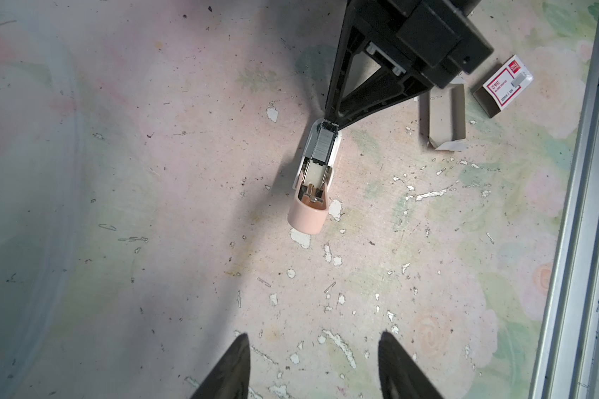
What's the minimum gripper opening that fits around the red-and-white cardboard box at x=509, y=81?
Around 3.0 cm

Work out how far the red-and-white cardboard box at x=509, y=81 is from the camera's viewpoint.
Around 23.2 cm

